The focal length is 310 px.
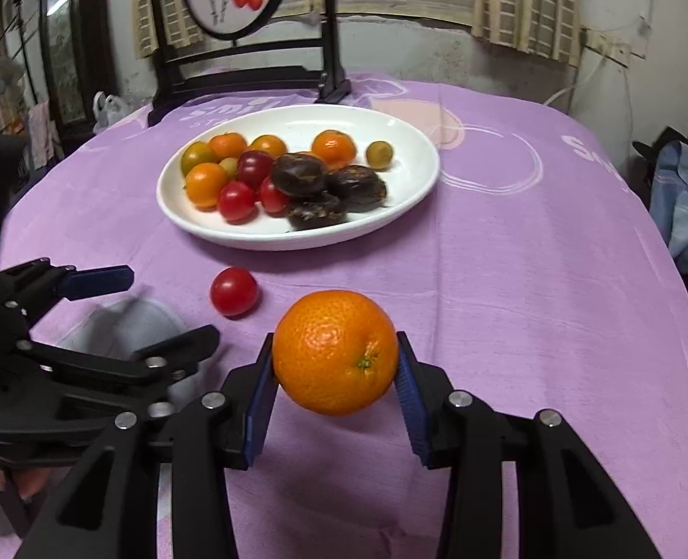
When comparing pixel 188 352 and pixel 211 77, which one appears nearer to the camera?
pixel 188 352

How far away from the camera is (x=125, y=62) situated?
980mm

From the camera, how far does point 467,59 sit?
0.76m

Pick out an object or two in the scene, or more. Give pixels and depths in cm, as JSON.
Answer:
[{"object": "purple cloth", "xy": [519, 296], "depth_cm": 18.1}, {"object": "black wooden stand", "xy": [242, 73], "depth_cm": 42.3}]

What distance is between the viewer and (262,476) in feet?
0.40

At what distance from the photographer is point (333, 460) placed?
12.9 cm

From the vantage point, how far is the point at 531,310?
172 mm

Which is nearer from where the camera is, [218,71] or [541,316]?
[541,316]

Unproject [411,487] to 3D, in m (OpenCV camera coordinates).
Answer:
(0.031, 0.096, 0.117)

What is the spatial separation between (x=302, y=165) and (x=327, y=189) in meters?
0.04

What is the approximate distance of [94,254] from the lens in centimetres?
22.1

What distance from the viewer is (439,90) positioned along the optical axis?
0.43 meters

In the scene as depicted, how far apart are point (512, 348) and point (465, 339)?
29 millimetres

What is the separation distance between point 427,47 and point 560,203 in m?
0.86

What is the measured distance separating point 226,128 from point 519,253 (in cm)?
32.7

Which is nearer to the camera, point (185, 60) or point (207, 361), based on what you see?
point (207, 361)

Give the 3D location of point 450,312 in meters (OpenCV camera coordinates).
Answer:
(0.064, 0.020, 0.179)

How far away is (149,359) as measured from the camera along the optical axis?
0.10m
